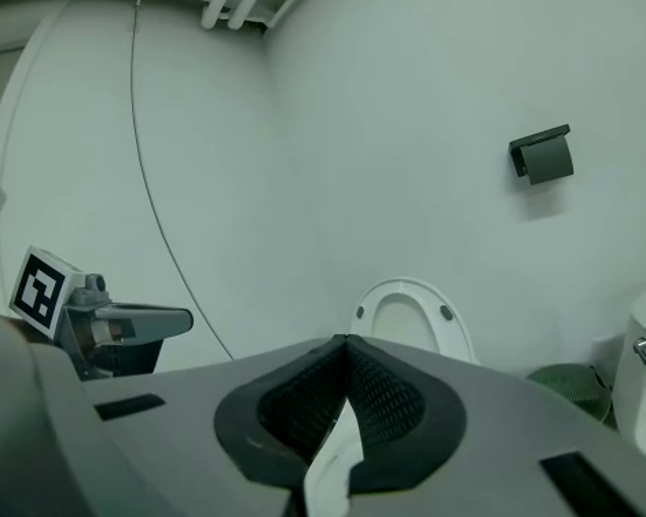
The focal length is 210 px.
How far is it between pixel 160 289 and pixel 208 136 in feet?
2.425

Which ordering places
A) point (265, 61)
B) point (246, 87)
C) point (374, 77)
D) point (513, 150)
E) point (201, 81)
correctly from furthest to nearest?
1. point (265, 61)
2. point (246, 87)
3. point (201, 81)
4. point (374, 77)
5. point (513, 150)

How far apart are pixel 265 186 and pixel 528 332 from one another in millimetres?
1360

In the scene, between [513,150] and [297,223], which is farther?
[297,223]

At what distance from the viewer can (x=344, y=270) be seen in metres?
1.126

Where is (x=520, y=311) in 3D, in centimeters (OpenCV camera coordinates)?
(68.7, 21.2, 55.0)

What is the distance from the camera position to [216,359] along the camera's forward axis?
0.818 meters

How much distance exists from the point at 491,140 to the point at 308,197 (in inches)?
37.05

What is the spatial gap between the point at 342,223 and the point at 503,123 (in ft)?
2.655

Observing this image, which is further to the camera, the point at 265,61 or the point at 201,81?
the point at 265,61

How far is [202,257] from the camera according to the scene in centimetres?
83.9

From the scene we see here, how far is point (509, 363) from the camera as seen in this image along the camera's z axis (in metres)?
0.608

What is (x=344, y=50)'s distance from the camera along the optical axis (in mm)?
725

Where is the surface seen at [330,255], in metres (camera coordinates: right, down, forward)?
(0.042, -0.018, 1.174)

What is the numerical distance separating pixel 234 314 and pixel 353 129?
39.26 inches

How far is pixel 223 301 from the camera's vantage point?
87.7cm

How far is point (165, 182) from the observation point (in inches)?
29.43

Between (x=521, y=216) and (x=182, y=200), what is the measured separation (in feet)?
4.211

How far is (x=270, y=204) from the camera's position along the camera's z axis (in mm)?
1086

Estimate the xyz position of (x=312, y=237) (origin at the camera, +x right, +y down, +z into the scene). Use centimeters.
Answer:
(-6.3, -12.7, 124.7)

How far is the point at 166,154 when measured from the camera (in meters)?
0.747

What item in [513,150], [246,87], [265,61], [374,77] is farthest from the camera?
[265,61]
